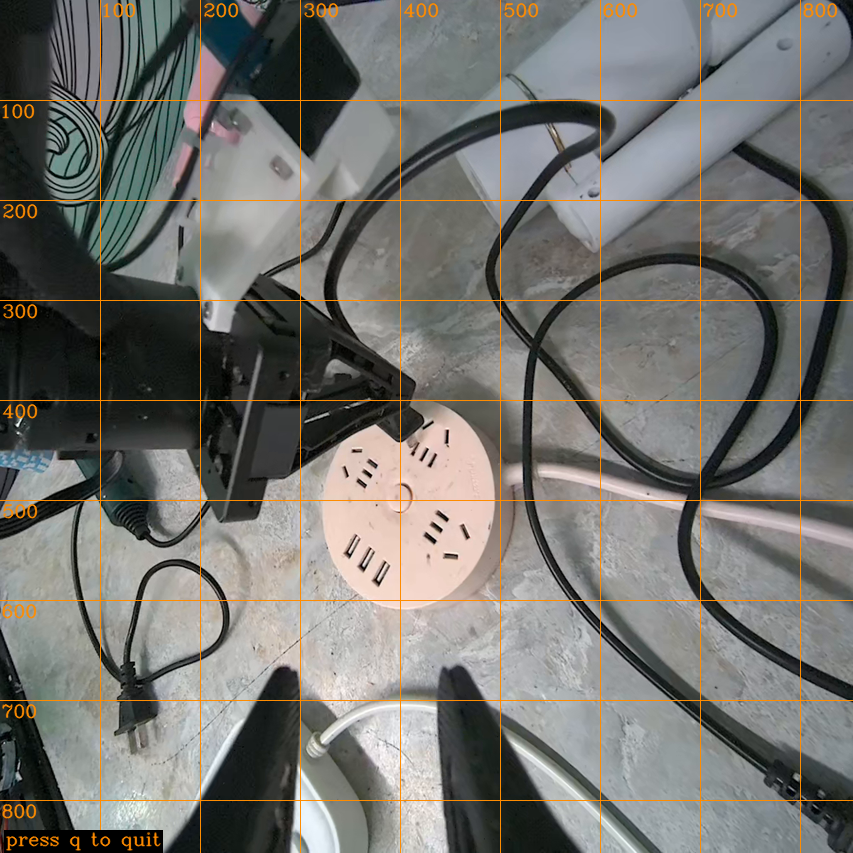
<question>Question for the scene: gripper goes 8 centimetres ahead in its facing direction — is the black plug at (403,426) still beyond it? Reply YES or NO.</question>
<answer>YES</answer>
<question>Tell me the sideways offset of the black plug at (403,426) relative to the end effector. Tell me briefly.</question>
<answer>From here, 2.3 centimetres to the right.</answer>
